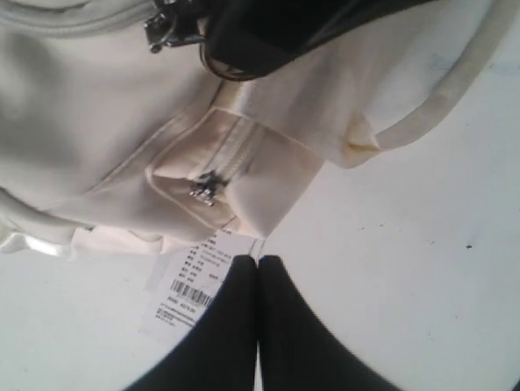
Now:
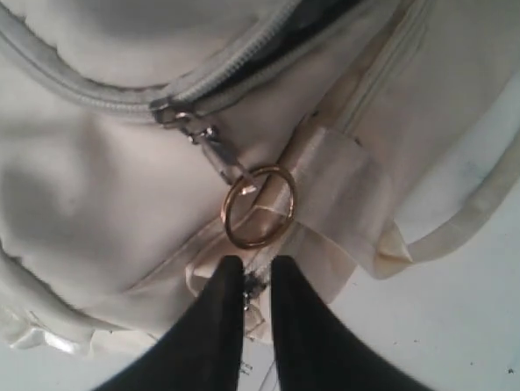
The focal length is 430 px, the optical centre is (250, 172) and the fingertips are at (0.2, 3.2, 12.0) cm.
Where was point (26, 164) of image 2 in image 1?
out of view
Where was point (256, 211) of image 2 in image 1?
[214, 112]
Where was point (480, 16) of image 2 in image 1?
out of view
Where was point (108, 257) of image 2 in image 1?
[63, 161]
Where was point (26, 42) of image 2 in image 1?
out of view
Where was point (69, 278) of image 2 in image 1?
[26, 182]
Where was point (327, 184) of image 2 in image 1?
[285, 83]
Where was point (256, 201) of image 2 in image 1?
[213, 103]
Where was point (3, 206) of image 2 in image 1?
out of view
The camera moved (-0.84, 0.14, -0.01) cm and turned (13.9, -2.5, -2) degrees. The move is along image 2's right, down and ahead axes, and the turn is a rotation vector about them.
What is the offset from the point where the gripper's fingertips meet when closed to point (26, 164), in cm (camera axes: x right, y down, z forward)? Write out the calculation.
Match in image 1: out of view, so can't triangulate
Estimated depth: about 12.7 cm
Right of the camera = (x - centre x) * depth / focal length = (26 - 250) * 12.7 / 430 = -6.6 cm
Down from the camera = (y - centre y) * depth / focal length = (164 - 172) * 12.7 / 430 = -0.2 cm
Offset = (right, down, depth) - fingertips = (-6.6, -0.2, 12.7) - (0.2, 3.2, 12.0) = (-6.8, -3.4, 0.7) cm
Would the fingertips close on that exact spot? no
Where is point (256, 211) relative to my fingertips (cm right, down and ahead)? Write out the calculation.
Match in image 1: (214, 112)
Lens distortion: small
Without the rotation = (214, 112) rotated by (-13.9, 2.5, 2) degrees = (233, 216)
Disparity in x = 233 - 256 = -23 px
Pixels from centre = 233 - 250 = -17 px
Depth = (focal length * move right - pixels from centre * move ahead) / disparity = (430 * (-0.84) - (-17) * (-0.01)) / (-23) = (-361.2 - 0.17) / (-23) = -361.37 / (-23) = 15.7 cm
Right of the camera = (x - centre x) * depth / focal length = (256 - 250) * 15.7 / 430 = 0.2 cm
Down from the camera = (y - centre y) * depth / focal length = (211 - 172) * 15.7 / 430 = 1.4 cm
Offset = (right, down, depth) - fingertips = (0.2, 1.4, 15.7) - (0.2, 3.2, 12.0) = (0.0, -1.8, 3.7) cm
Would the fingertips close on that exact spot? no
